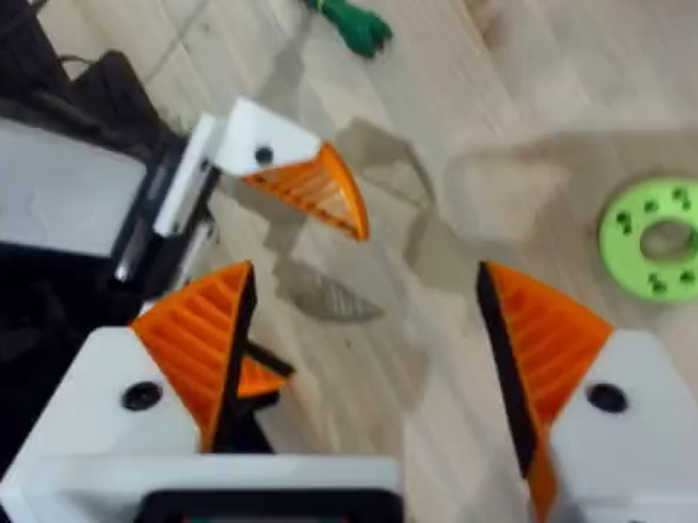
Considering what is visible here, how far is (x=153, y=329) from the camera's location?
172mm

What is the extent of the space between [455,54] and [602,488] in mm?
377

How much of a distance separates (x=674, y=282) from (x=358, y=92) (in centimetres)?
27.9

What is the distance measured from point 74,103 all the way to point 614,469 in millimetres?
568

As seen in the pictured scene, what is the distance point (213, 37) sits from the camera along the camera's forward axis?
0.471 meters

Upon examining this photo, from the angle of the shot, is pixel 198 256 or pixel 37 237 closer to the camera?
pixel 37 237

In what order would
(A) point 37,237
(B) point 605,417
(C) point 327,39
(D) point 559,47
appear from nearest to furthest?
(B) point 605,417 → (A) point 37,237 → (D) point 559,47 → (C) point 327,39

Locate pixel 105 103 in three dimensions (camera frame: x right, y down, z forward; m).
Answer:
(-0.232, -0.151, 0.510)

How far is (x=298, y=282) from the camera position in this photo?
49.4 cm

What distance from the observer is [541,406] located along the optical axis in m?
0.108

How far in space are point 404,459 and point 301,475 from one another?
1.351 ft

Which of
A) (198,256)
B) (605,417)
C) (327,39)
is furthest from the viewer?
(327,39)

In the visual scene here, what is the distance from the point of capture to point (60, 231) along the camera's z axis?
0.269 metres

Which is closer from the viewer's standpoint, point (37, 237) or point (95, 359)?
point (95, 359)

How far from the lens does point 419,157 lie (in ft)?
1.419

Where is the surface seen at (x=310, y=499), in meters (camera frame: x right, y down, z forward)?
(-0.008, 0.049, 0.111)

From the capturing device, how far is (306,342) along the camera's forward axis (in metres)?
0.505

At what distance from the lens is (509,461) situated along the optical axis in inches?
18.24

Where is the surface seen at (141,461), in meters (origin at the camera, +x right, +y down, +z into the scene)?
(-0.047, 0.045, 0.122)

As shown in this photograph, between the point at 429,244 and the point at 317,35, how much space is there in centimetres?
19.8

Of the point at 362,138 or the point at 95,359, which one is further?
the point at 362,138

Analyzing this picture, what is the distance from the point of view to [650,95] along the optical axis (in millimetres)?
370

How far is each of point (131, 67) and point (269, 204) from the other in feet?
0.617
